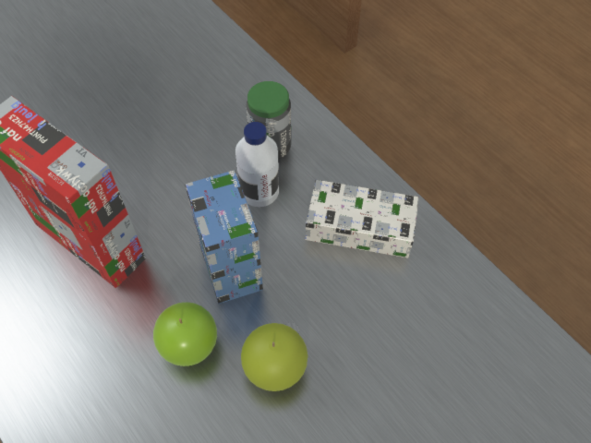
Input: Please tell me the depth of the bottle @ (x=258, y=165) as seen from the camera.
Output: It's roughly 90.7 centimetres from the lens.
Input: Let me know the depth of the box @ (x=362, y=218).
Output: Looks like 92.8 centimetres.
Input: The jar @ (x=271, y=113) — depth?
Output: The camera is 94.0 centimetres from the jar @ (x=271, y=113).
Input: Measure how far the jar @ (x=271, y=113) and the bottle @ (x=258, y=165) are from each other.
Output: Straight line: 8.5 centimetres.
